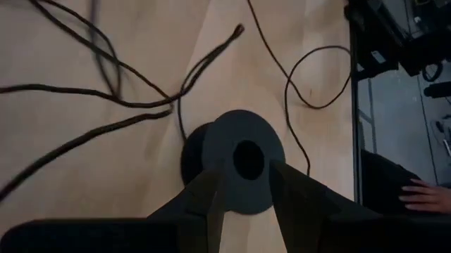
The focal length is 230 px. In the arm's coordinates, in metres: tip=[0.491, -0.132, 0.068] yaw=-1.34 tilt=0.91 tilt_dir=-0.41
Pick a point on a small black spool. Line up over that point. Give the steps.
Small black spool: pixel (234, 144)
Spot straight below the gripper: (185, 180)
Error right in the image: about 0.013 m
Error up in the image: about 0.020 m
Image right, in the arm's axes = (cos(yaw), sin(yaw)) = (cos(-1.34), sin(-1.34)) = (0.229, -0.973)
Image up, in the arm's axes = (-sin(yaw), cos(yaw)) = (0.973, 0.229)
Move = error right * image right + error up * image up = 0.013 * (0.229, -0.973) + 0.020 * (0.973, 0.229) = (0.022, -0.008) m
Target = tip + move = (0.491, -0.132) + (0.022, -0.008) = (0.513, -0.140) m
Distance to move = sqrt(0.022^2 + (-0.008)^2) = 0.023 m
Lined up before moving (within 0.02 m)? 0.023 >= 0.02, so no
